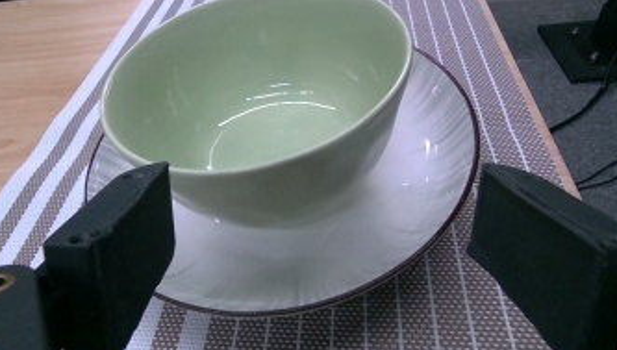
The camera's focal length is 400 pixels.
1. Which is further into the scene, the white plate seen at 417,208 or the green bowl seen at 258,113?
green bowl
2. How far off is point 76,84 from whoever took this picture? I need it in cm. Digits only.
30.4
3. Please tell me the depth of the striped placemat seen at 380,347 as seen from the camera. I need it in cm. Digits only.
15.3
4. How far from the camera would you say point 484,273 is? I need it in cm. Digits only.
16.6
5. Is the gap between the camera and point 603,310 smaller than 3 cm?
No.
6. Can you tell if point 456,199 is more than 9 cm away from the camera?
Yes.
